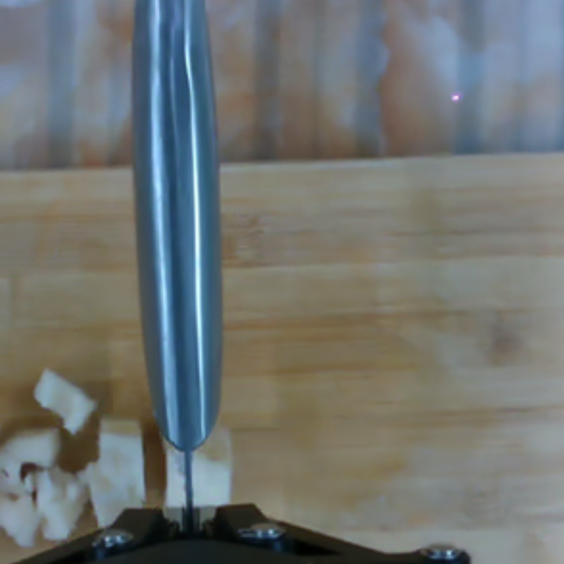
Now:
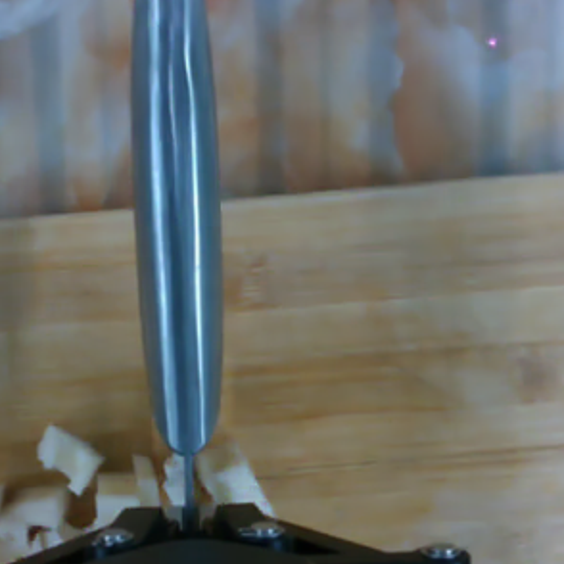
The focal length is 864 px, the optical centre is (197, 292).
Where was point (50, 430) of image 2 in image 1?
[47, 374]
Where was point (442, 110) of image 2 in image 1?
[423, 95]
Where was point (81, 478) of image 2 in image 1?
[75, 419]
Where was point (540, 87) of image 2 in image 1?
[512, 79]
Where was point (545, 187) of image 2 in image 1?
[516, 165]
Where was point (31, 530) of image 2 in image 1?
[24, 467]
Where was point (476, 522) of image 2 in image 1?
[446, 479]
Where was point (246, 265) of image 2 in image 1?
[240, 226]
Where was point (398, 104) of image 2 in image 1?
[383, 88]
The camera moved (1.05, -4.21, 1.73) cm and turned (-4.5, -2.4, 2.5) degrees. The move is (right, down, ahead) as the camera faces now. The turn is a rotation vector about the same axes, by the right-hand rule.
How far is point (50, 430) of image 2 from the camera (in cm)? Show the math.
Same point in image 1: (47, 374)
Lens distortion: small
With the camera's turn undone = (47, 374) rotated by (4.5, 2.4, -2.5) degrees = (87, 311)
Disparity in y = 311 − 430 = -119 px
Pixels from centre = 311 − 292 = 19 px
Depth = (focal length × move down − pixels from centre × move ahead) ÷ disparity = (864 × (-4.21) − 19 × 1.73) ÷ (-119) = (-3637.44 − 32.87) ÷ (-119) = -3670.31 ÷ (-119) = 30.8 cm
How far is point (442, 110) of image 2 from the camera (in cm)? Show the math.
Same point in image 1: (423, 95)
Lens distortion: small
With the camera's turn undone = (423, 95) rotated by (4.5, 2.4, -2.5) degrees = (457, 8)
Disparity in y = 8 − 110 = -102 px
Pixels from centre = 8 − 292 = -284 px
Depth = (focal length × move down − pixels from centre × move ahead) ÷ disparity = (864 × (-4.21) − (-284) × 1.73) ÷ (-102) = (-3637.44 − (-491.32)) ÷ (-102) = -3146.12 ÷ (-102) = 30.8 cm
